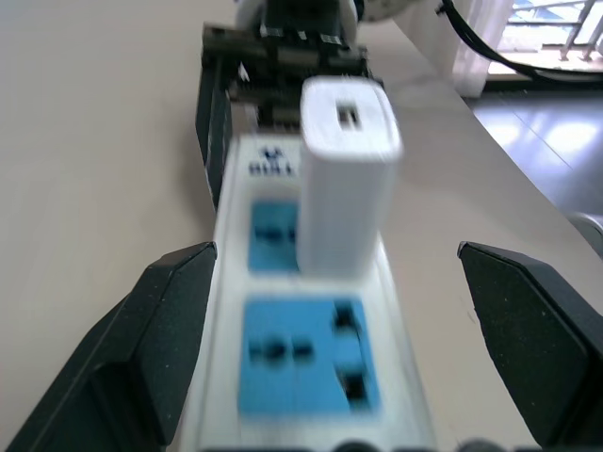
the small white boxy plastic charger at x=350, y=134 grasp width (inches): 1
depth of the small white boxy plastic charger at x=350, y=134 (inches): 3
